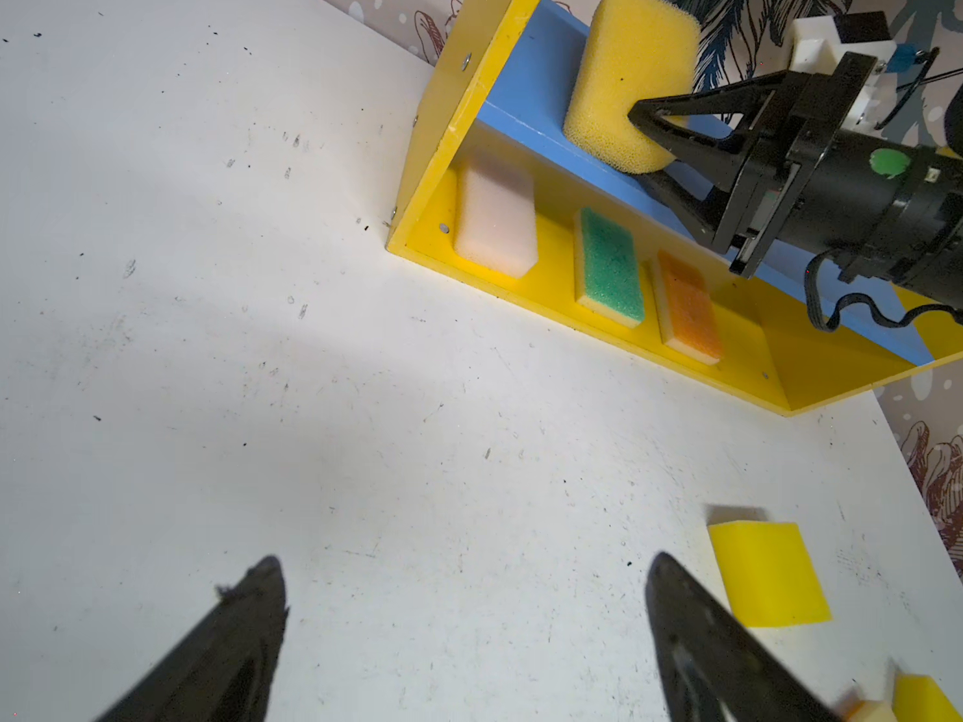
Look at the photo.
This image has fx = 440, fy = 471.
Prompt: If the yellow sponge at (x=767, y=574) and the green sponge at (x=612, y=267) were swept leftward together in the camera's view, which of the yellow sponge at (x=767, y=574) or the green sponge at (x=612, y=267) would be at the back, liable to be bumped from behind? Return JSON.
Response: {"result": "the yellow sponge"}

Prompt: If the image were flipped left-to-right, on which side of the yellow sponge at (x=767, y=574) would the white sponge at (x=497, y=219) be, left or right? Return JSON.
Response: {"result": "right"}

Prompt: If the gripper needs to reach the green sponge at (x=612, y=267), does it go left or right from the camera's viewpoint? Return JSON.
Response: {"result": "right"}

